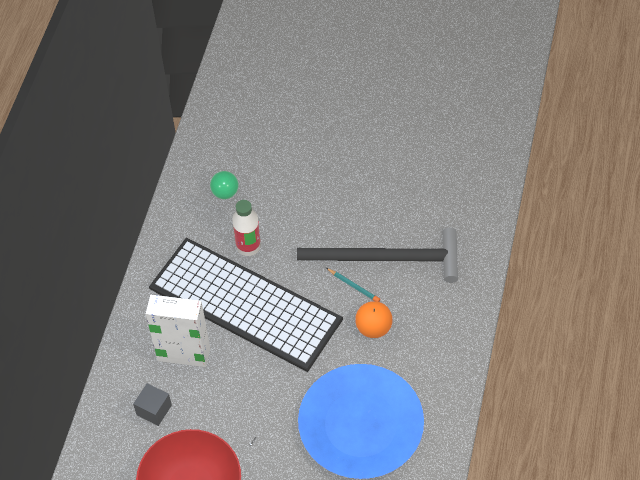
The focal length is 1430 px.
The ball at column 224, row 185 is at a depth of 2.8 m.
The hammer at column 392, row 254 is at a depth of 2.8 m.
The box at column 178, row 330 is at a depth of 2.6 m.
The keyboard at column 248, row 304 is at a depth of 2.7 m.
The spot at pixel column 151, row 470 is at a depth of 2.5 m.
